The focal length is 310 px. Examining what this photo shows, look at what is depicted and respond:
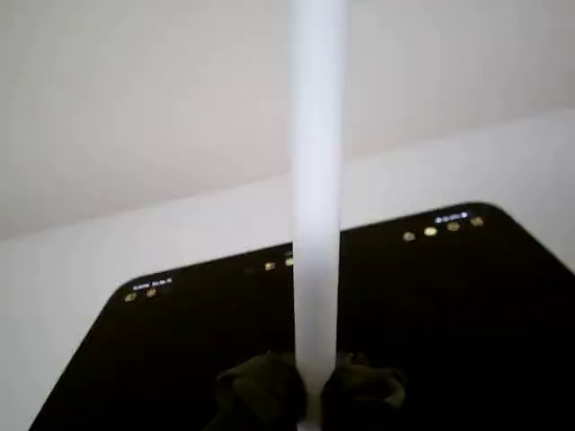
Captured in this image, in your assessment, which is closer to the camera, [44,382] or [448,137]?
[44,382]

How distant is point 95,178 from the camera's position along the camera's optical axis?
9.71 inches

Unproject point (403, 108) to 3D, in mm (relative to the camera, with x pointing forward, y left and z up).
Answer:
(221, -100, 90)

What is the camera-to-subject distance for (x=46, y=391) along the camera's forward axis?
0.126 metres

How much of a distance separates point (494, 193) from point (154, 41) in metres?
0.218

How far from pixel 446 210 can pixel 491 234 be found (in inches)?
0.93

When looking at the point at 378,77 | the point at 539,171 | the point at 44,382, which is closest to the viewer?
the point at 44,382

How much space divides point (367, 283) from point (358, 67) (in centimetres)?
15.5

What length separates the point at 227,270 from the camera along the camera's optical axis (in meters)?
0.151

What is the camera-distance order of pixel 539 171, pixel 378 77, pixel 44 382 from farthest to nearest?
pixel 378 77
pixel 539 171
pixel 44 382

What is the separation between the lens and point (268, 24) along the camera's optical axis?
19.4 centimetres

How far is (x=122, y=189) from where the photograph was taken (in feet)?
0.821

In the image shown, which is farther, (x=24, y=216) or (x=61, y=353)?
(x=24, y=216)

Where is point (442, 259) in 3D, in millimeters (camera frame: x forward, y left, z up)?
(126, -72, -9)

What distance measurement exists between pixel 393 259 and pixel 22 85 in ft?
0.858

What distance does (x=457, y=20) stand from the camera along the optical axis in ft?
0.634

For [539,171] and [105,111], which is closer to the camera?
[539,171]

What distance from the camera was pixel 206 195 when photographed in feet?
0.807

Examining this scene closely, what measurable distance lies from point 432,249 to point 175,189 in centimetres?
18.9

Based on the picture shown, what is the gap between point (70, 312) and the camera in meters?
0.167

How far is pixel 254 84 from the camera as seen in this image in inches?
8.34

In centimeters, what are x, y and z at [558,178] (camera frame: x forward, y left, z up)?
(15.8, -15.2, 3.0)

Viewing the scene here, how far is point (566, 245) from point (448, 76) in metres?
0.143
